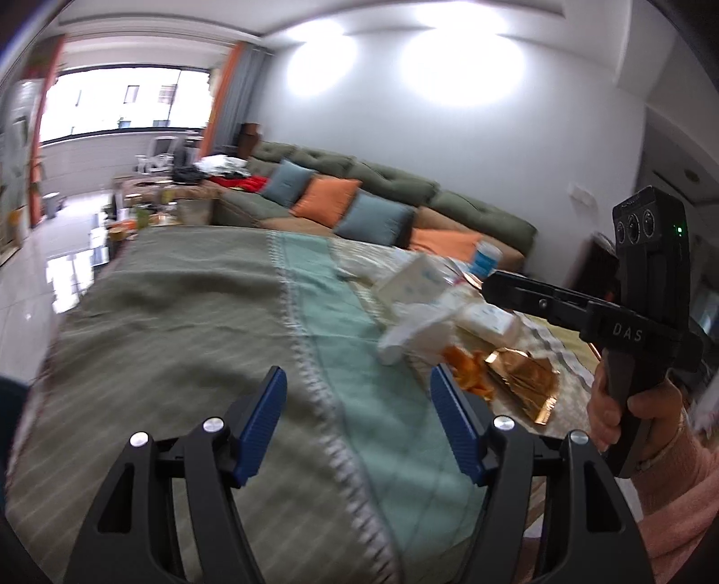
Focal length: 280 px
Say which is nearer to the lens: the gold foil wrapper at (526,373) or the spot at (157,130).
The gold foil wrapper at (526,373)

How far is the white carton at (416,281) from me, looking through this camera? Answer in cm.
About 27.0 cm

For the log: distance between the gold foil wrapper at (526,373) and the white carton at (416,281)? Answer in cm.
About 14.7 cm

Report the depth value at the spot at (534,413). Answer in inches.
About 8.1 in

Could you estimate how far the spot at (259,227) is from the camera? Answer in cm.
About 157.9 cm

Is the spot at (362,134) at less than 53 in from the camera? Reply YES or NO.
NO

